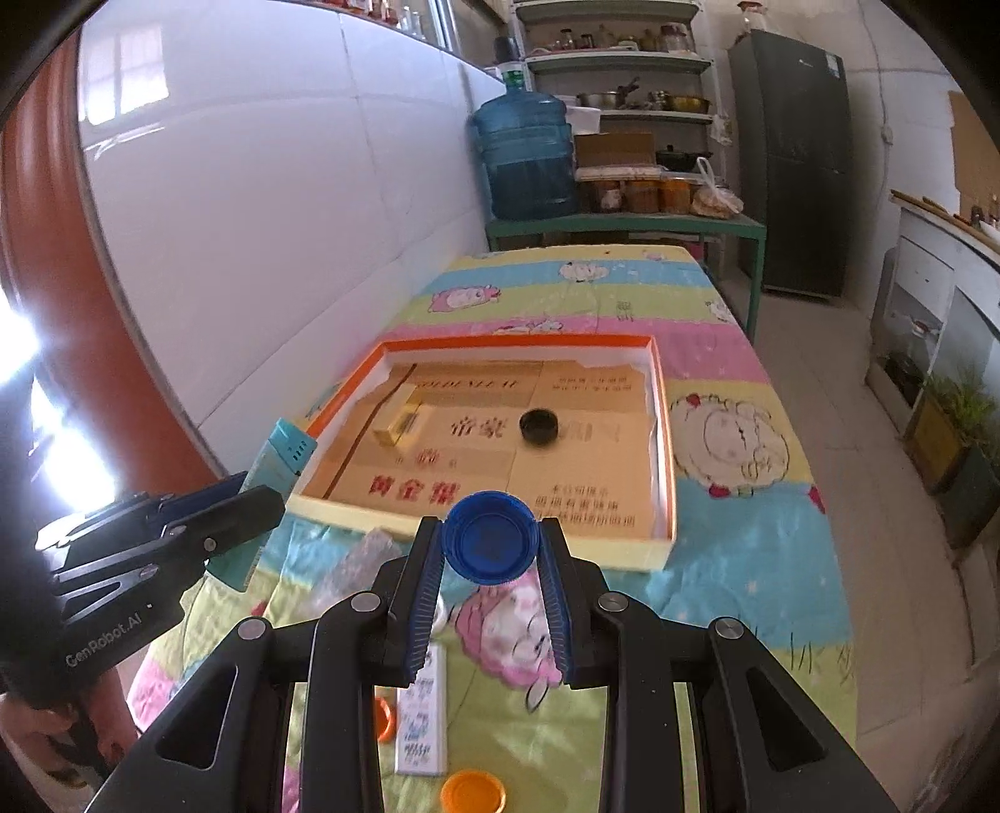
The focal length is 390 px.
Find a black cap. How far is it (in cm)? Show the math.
Location: (539, 424)
Edge pixels: (519, 427), (557, 427)
Span in the image = 557 - 519 = 38 px
Actual span: about 3.0 cm
Distance = focal length * actual span / span in the image = 390 * 3.0 / 38 = 30.8 cm
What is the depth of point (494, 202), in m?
1.01
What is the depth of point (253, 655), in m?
0.06
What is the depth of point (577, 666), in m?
0.06
